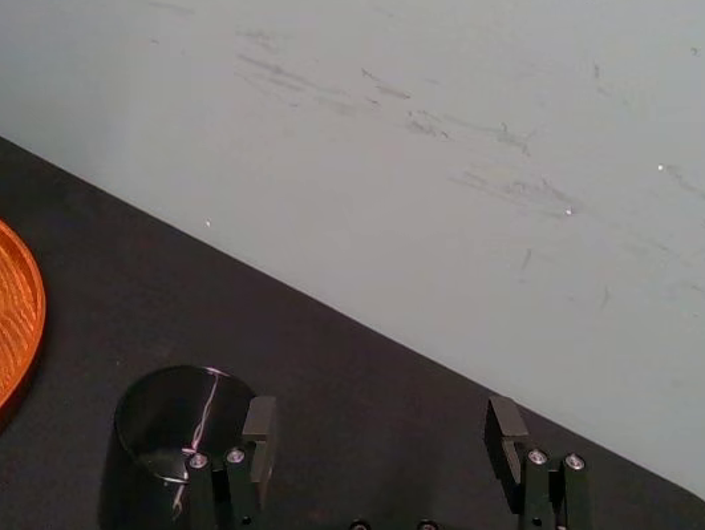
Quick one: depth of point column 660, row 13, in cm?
roughly 29.0 centimetres

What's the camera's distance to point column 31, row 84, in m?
roughly 0.479 metres

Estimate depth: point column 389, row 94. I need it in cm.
roughly 37.2 centimetres

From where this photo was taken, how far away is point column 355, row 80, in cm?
roughly 37.7 centimetres

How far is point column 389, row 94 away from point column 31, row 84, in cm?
roughly 34.2 centimetres

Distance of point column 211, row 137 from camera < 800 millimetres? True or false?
true

